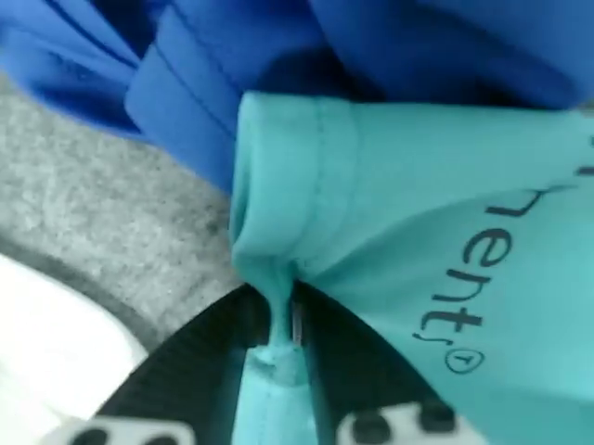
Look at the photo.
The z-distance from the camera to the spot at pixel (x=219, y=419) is 3.4 in.
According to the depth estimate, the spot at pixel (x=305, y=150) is 2.7 in from the camera.
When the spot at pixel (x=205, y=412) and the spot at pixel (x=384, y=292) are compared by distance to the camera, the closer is the spot at pixel (x=205, y=412).
